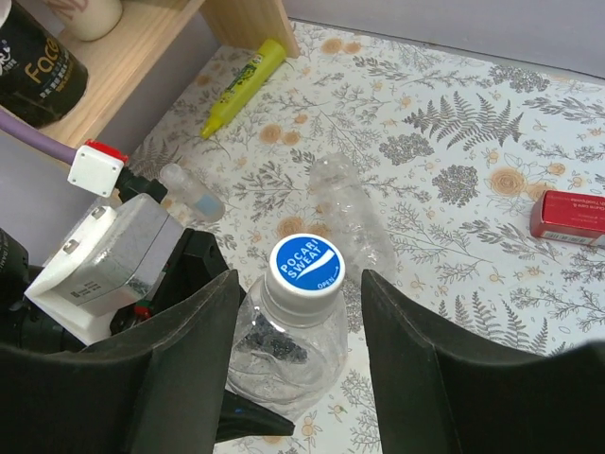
1. If this photo were printed on thin paper and viewed from the back against a light, which side would the red box @ 563,217 be on, right or left?
(a) left (b) right
(a) left
2. If a lamp at the camera lit two equally pale objects, which would get more light, the yellow tube or the small bottle @ 288,354?
(a) the yellow tube (b) the small bottle
(b) the small bottle
